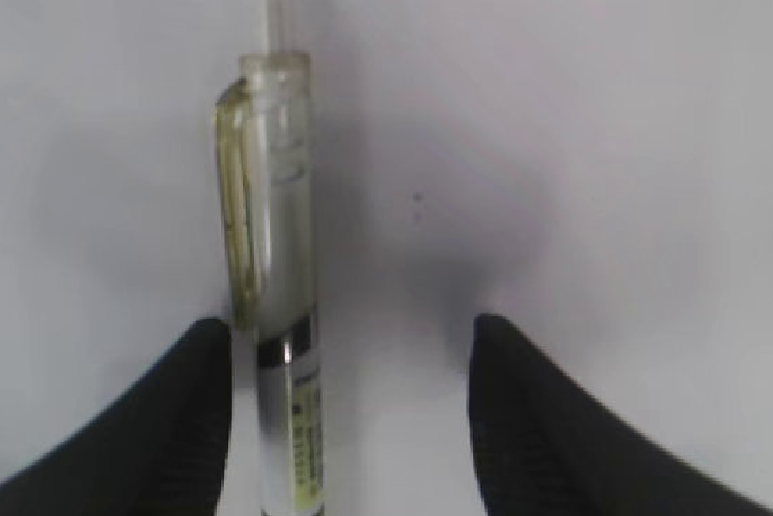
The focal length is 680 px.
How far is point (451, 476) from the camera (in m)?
0.134
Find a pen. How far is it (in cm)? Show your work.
Position in the image: (271, 294)
Opposite edges: (229, 267), (315, 264)
Apparent span = √((315 − 229)² + (267 − 264)²) = 86 px
Physical span ≈ 1.4 cm
Distance from the camera = focal length × physical span / apparent span = 680 × 1.4 / 86 = 11.1 cm
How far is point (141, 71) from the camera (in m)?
0.109
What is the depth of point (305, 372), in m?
0.117
